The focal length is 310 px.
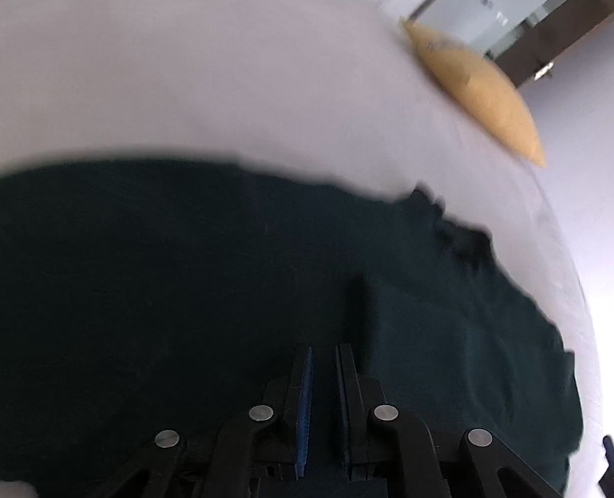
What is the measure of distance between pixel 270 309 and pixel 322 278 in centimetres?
3.7

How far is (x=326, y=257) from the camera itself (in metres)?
0.181

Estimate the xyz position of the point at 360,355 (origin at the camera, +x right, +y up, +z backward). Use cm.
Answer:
(2.7, -5.5, -15.3)

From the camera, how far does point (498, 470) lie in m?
0.049

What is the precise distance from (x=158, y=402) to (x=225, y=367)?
1.33 inches

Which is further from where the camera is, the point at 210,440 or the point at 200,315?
the point at 200,315

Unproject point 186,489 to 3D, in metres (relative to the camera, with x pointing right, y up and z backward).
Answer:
(-0.030, -0.056, -0.054)

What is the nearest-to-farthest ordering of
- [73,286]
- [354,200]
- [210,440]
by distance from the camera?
[210,440], [73,286], [354,200]

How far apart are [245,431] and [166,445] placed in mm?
22

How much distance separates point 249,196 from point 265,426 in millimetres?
134

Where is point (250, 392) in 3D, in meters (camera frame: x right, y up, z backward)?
(-0.025, -0.061, -0.122)

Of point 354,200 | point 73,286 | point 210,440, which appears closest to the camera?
point 210,440

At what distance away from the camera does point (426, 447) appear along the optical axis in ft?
0.193

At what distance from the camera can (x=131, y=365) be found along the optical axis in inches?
4.22

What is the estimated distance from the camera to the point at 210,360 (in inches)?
4.89

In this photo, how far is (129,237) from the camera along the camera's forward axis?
0.438 feet

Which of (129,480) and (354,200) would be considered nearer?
(129,480)

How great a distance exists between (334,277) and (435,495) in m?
0.137

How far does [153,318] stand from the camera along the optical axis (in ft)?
0.401

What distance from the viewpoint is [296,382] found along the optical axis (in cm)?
9.4

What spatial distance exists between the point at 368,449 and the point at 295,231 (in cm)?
13.1

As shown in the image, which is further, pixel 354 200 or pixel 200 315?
pixel 354 200

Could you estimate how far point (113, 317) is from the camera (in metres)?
0.113
